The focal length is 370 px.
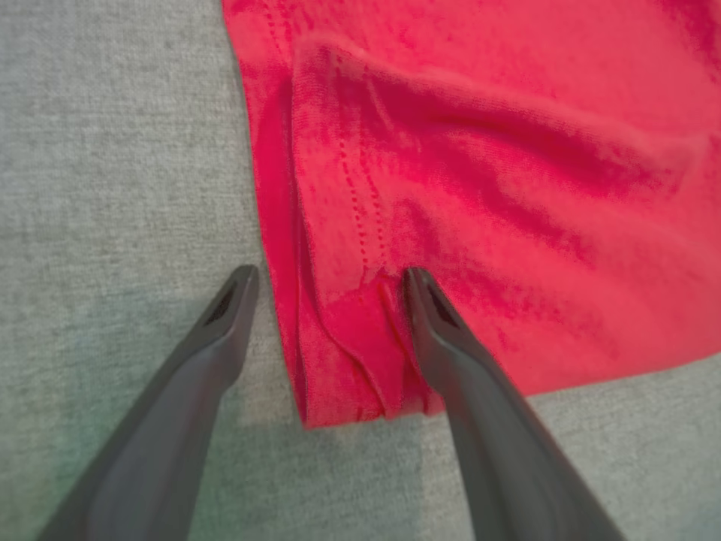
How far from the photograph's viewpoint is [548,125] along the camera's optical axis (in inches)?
4.57

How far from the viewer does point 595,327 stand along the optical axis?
12.0 cm

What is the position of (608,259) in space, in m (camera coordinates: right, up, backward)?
(0.079, 0.004, -0.124)

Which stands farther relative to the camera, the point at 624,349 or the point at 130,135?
the point at 624,349

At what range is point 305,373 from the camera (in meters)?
0.09

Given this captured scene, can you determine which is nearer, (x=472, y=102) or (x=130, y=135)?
(x=130, y=135)

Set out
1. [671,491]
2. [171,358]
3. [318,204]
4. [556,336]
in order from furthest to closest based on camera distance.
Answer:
[671,491] > [556,336] > [318,204] > [171,358]

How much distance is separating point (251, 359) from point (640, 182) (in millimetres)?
140

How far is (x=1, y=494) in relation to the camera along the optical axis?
68 millimetres

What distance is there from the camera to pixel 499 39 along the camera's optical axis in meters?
0.12

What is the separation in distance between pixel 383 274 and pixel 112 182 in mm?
72

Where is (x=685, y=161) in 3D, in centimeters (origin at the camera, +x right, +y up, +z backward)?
(11.4, 3.8, -13.6)

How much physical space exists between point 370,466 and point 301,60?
0.356ft

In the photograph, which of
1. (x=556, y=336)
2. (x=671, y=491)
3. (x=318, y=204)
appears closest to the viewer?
(x=318, y=204)

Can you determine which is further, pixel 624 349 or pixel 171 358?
pixel 624 349

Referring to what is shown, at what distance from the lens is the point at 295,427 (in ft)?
0.30

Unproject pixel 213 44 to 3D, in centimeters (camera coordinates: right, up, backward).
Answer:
(-3.8, 6.0, -8.9)

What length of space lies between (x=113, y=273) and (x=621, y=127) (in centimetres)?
15.8

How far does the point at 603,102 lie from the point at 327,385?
5.38 inches

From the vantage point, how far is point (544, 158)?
0.12 metres

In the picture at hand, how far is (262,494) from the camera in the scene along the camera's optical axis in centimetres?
8.8

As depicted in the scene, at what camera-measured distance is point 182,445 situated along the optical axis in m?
0.06
